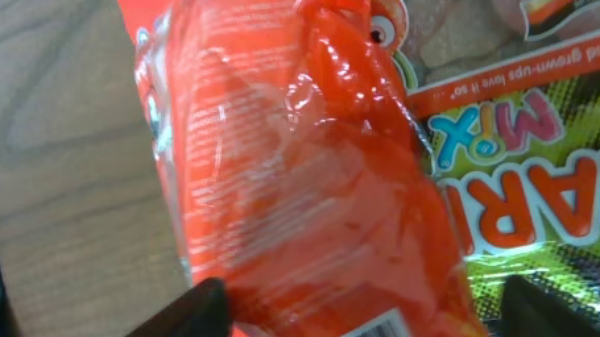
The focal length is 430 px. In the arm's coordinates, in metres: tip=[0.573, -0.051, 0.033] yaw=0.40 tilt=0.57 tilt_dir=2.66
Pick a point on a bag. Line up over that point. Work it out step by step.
Bag: at (306, 203)
Going straight down, the gripper lands at: (356, 309)
Gap right in the picture ≈ -0.008 m
Gap up in the picture ≈ 0.024 m
Picture right, in the arm's axes = (cos(yaw), sin(yaw)) = (cos(0.40), sin(0.40)) = (0.921, 0.389)
Picture up, in the arm's axes = (-sin(yaw), cos(yaw)) = (-0.389, 0.921)
Move = gap right * picture right + gap up * picture up = -0.008 * (0.921, 0.389) + 0.024 * (-0.389, 0.921) = (-0.017, 0.019) m
Goal = tip + move = (0.573, -0.051) + (-0.017, 0.019) = (0.556, -0.032) m
Distance to move = sqrt((-0.017)^2 + 0.019^2) = 0.025 m
Lined up before moving (within 0.02 m)? 0.025 >= 0.02, so no
